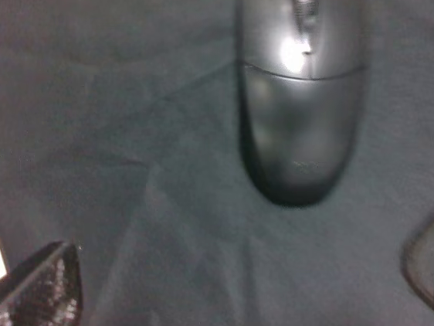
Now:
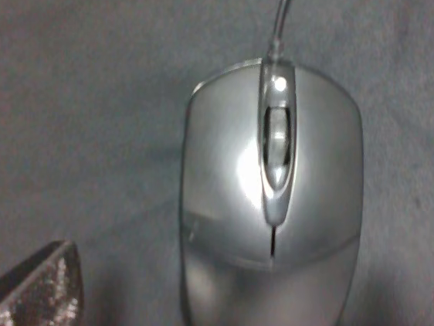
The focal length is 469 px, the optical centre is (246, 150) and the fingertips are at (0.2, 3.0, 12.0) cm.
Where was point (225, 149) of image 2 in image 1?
[267, 8]
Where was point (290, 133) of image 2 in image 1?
out of view
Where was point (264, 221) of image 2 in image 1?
[302, 52]
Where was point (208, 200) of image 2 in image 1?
[263, 41]
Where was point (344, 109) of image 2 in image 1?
out of view
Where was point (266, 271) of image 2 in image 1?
[306, 84]
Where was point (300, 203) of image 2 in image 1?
[328, 39]
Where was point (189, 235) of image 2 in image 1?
[249, 66]
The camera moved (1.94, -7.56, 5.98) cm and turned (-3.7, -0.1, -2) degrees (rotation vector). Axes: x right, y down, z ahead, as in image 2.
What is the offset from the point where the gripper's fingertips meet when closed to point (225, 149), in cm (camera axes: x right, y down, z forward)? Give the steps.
Match in image 1: (267, 8)
Lens distortion: small
Corrected for the turn = (267, 8) rotated by (3.7, 0.1, 2) degrees = (274, -25)
Parallax in y = -25 - 149 = -174 px
Pixels from centre = -25 - 150 = -175 px
Depth = (focal length * move down - pixels from centre * move ahead) / parallax = (469 * (-7.56) - (-175) * 5.98) / (-174) = (-3545.64 - (-1046.5)) / (-174) = -2499.14 / (-174) = 14.4 cm
Right of the camera = (x - centre x) * depth / focal length = (225 - 246) * 14.4 / 469 = -0.6 cm
Down from the camera = (y - centre y) * depth / focal length = (149 - 150) * 14.4 / 469 = 0.0 cm
Offset = (right, down, depth) - fingertips = (-0.6, 0.0, 14.4) - (0.2, 3.0, 12.0) = (-0.8, -3.0, 2.4) cm
Would closing now pinch that exact spot? no
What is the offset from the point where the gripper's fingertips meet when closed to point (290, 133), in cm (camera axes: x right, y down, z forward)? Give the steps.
Match in image 1: out of view, so can't triangulate
Depth ~ 14.2 cm
Right of the camera = (x - centre x) * depth / focal length = (290 - 246) * 14.2 / 469 = 1.3 cm
Down from the camera = (y - centre y) * depth / focal length = (133 - 150) * 14.2 / 469 = -0.5 cm
Offset = (right, down, depth) - fingertips = (1.3, -0.5, 14.2) - (0.2, 3.0, 12.0) = (1.1, -3.5, 2.2) cm
Would closing now pinch that exact spot? no
